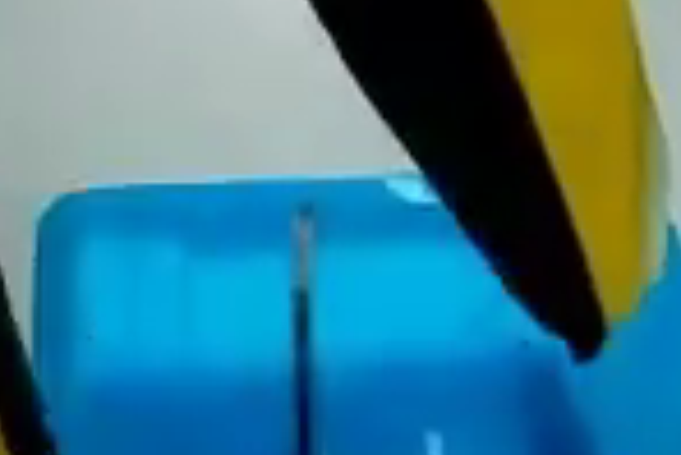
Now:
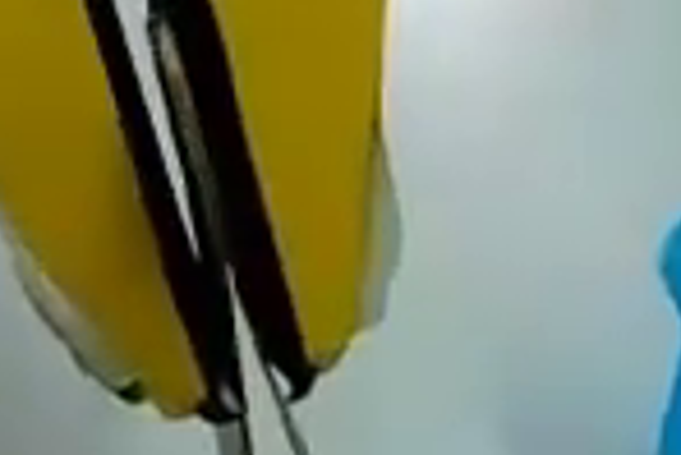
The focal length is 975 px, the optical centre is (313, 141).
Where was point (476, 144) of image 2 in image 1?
[46, 74]
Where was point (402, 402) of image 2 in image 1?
out of view
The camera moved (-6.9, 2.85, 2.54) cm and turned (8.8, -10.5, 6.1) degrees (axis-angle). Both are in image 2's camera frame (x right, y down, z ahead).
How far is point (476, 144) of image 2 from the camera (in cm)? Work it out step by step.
Match in image 1: (46, 74)
Lens distortion: too large to triangulate
Depth by eye ≈ 25.8 cm
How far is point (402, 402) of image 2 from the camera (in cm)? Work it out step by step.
Match in image 1: out of view, so can't triangulate
Depth by eye ≈ 18.8 cm
